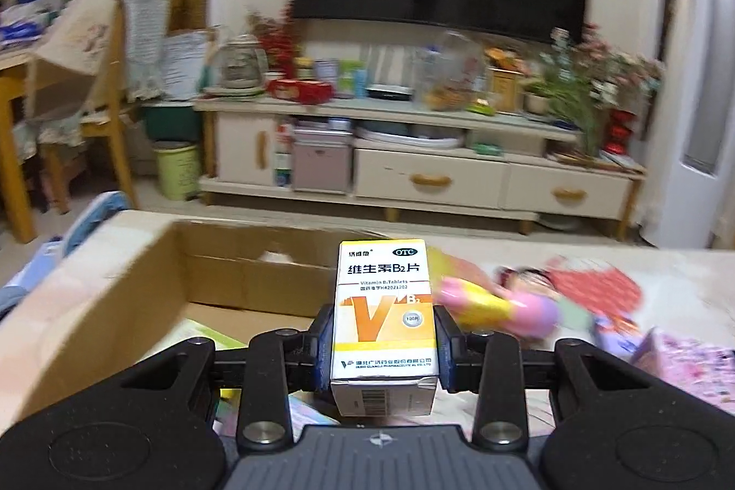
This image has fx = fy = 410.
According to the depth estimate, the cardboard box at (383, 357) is 5 inches from the camera.
